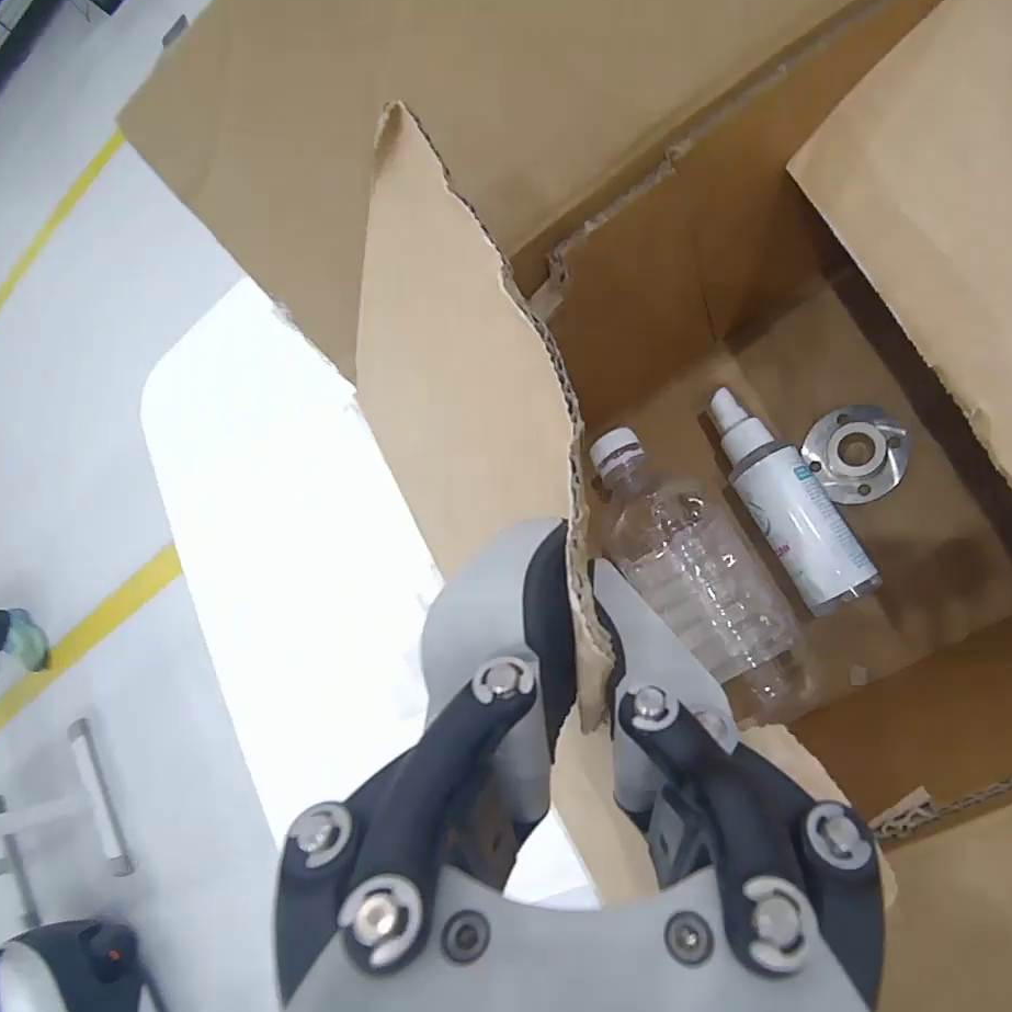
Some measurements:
Which is nearer to the camera, would you say: the spray bottle at x=795, y=515 or the box at x=1008, y=258? -> the box
I'm curious how long the spray bottle at x=795, y=515 is. -> 14.4 cm
Next, the distance between the spray bottle at x=795, y=515 and the box at x=1008, y=258. -> 13.8 cm
Estimate the spray bottle at x=795, y=515's real width, not how big it looks in the image. -> 3.9 cm
